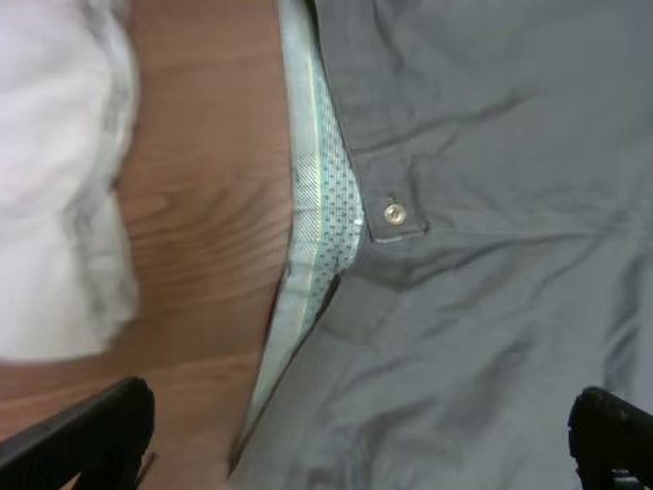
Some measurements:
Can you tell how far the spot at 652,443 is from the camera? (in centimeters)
6.6 cm
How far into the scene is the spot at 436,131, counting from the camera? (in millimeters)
338 mm
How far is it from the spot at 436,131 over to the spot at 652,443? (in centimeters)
30.0 cm
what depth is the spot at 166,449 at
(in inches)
13.1 in
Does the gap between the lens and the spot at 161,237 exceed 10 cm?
yes
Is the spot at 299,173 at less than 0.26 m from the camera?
no
